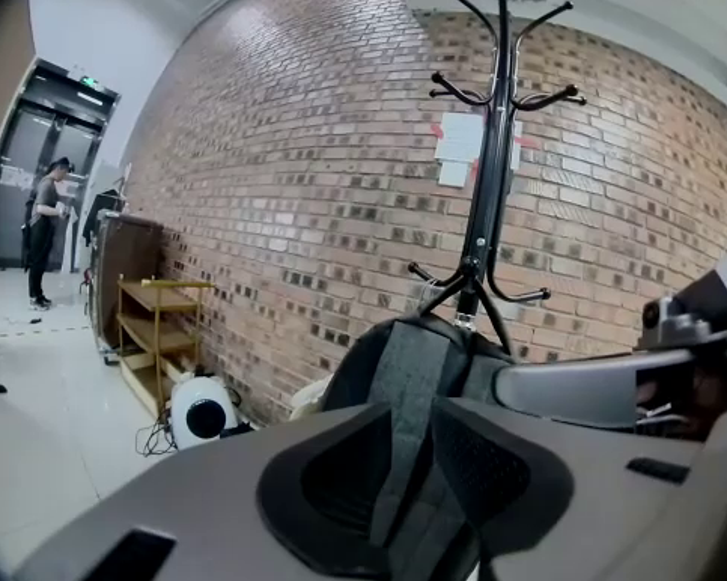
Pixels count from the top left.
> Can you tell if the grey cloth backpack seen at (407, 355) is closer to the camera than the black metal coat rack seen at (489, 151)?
Yes
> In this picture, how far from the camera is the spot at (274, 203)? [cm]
99.6
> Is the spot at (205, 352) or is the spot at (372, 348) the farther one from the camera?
spot at (205, 352)
